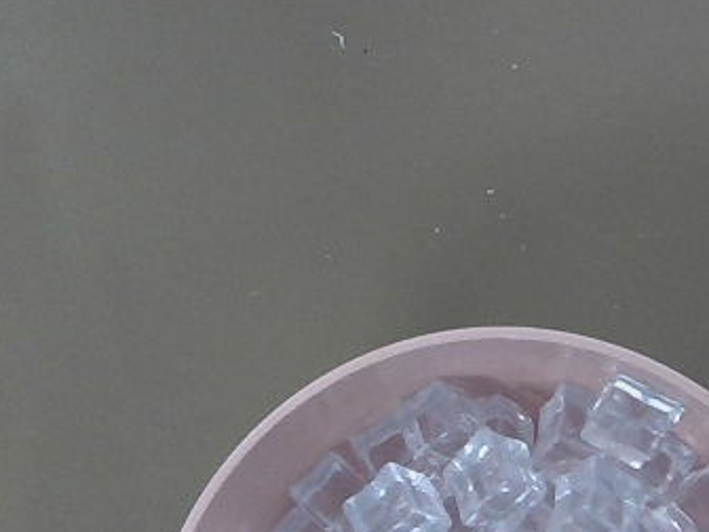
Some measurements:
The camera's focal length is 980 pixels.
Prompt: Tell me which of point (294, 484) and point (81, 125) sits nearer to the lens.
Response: Point (294, 484) is the nearer one.

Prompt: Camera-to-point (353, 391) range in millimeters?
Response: Somewhere near 291 mm.

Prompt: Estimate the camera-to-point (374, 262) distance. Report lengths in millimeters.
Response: 376 mm.

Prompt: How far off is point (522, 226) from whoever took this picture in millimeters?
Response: That's 367 mm.

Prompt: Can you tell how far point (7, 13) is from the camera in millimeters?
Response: I'd estimate 421 mm.

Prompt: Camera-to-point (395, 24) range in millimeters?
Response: 388 mm from the camera.

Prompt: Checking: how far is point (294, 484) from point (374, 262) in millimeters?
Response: About 101 mm.

